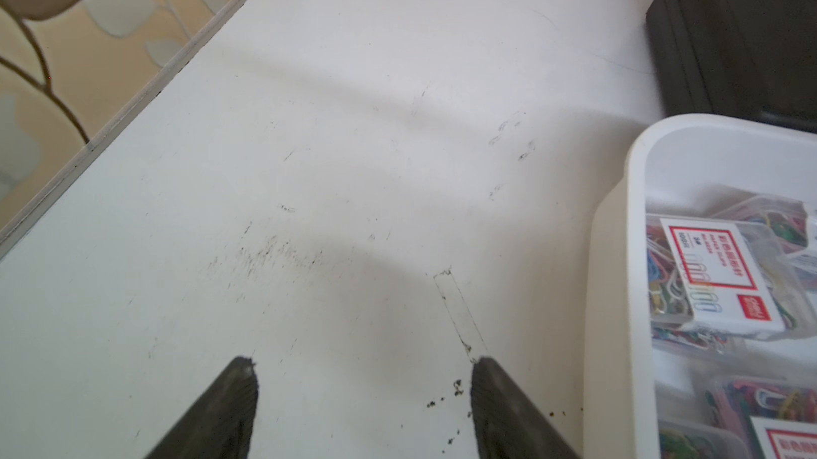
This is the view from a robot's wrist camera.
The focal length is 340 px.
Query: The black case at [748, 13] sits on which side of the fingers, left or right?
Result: right
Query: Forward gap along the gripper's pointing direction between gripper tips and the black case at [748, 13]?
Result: 19.8 cm
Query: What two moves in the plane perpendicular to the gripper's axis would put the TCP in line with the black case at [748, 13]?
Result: right: 26.9 cm and up: 8.4 cm
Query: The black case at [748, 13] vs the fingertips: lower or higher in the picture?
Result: higher
